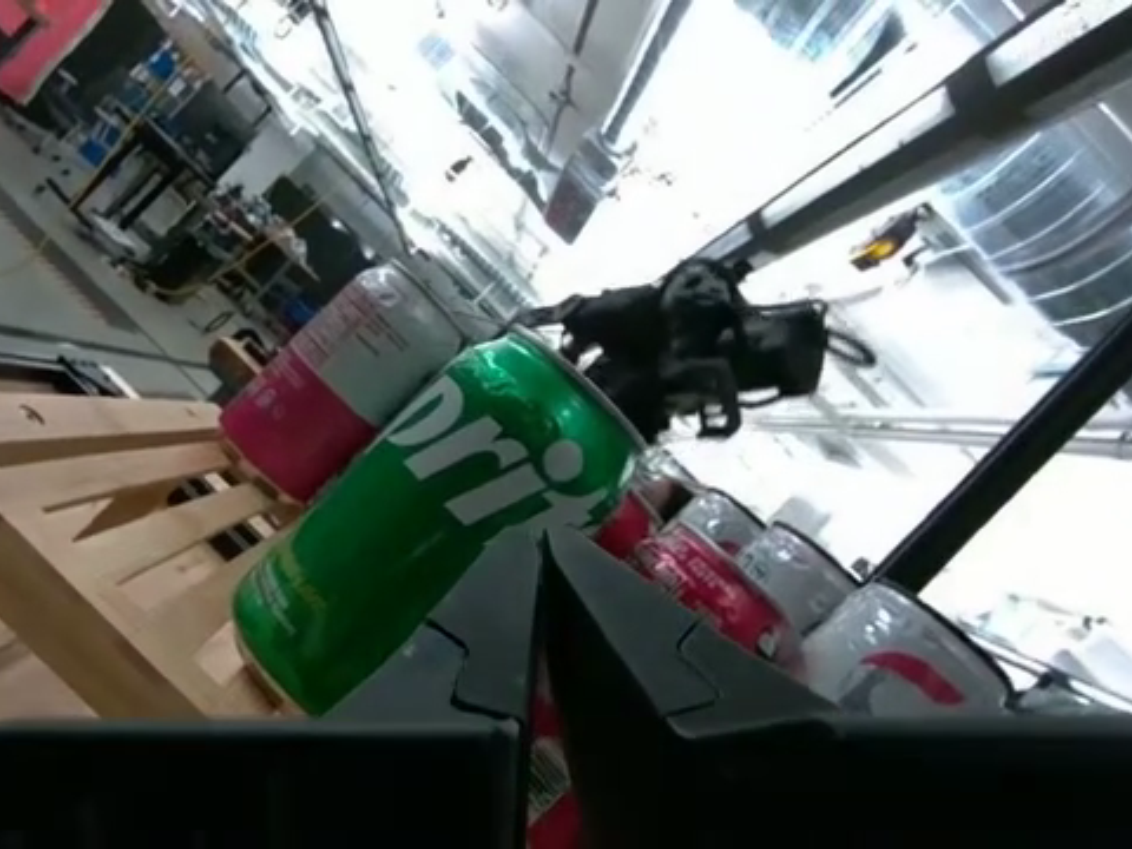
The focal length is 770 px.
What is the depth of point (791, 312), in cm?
59.7
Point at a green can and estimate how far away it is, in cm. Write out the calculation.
Position in the image: (508, 449)
Edge pixels: (280, 688), (586, 381)
Span in pixels = √((586 - 280)² + (688 - 381)²) = 433 px
Physical span ≈ 11.7 cm
Depth = focal length · physical span / span in pixels = 770 · 11.7 / 433 = 20.8 cm
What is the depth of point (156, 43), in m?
5.444
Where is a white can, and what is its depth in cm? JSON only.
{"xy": [897, 663], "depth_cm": 24.9}
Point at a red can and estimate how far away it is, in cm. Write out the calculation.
Position in the image: (378, 343)
Edge pixels: (254, 466), (426, 295)
Span in pixels = √((426 - 254)² + (466 - 295)²) = 243 px
Physical span ≈ 11.7 cm
Depth = focal length · physical span / span in pixels = 770 · 11.7 / 243 = 37.1 cm
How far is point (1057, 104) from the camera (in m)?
1.511
